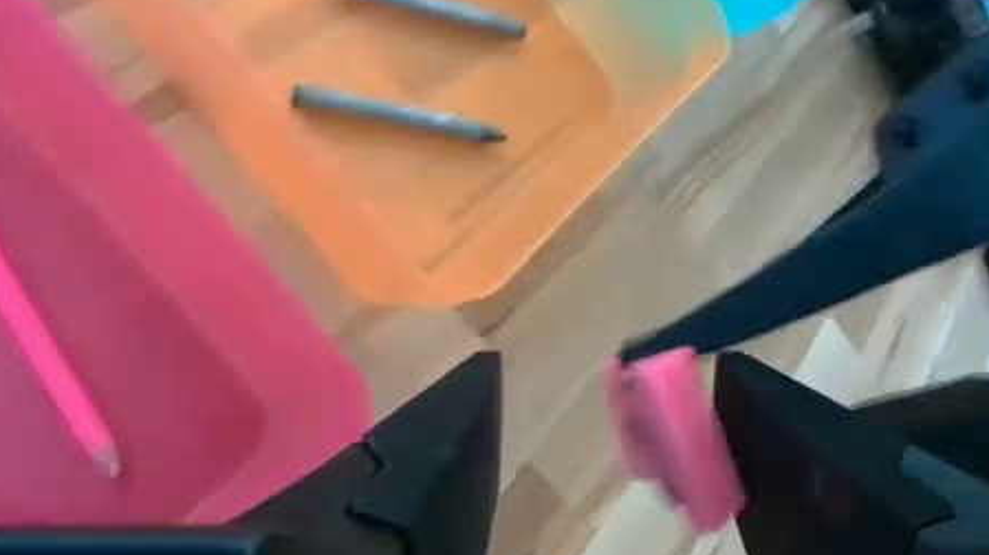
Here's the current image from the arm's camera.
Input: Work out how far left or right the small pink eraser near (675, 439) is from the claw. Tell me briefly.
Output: About 0.006 m right.
